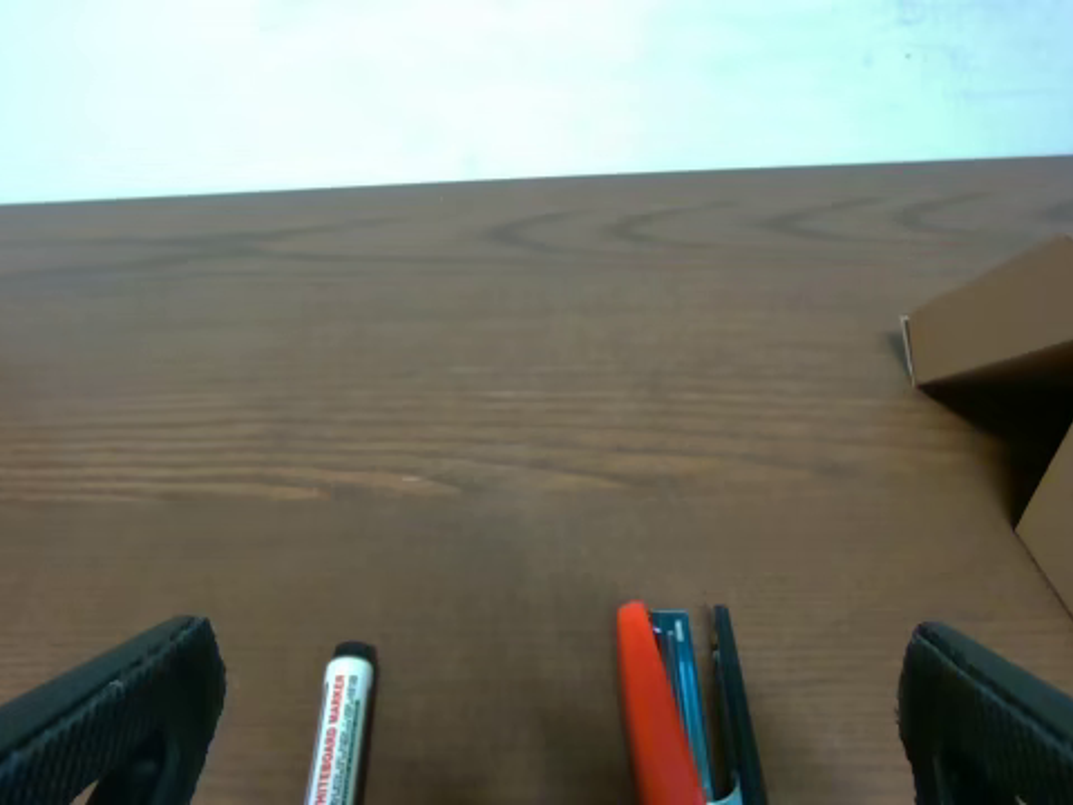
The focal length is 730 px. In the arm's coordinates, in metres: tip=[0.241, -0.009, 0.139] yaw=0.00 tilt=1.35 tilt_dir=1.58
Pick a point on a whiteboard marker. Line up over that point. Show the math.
Whiteboard marker: at (345, 725)
Going straight down, the gripper lands: below the image
Error right in the image ≈ -0.072 m
Error up in the image ≈ 0.063 m
Image right, in the arm's axes = (cos(yaw), sin(yaw)) = (cos(0.00), sin(0.00)) = (1.000, 0.000)
Image up, in the arm's axes = (-sin(yaw), cos(yaw)) = (0.000, 1.000)
Move = error right × image right + error up × image up = -0.072 × (1.000, 0.000) + 0.063 × (0.000, 1.000) = (-0.072, 0.063) m
New position = tip + move = (0.241, -0.009) + (-0.072, 0.063) = (0.169, 0.054) m
Length of the move = √((-0.072)² + 0.063²) = 0.096 m
Lined up already (within 0.02 m)? 0.096 ≥ 0.02, so no
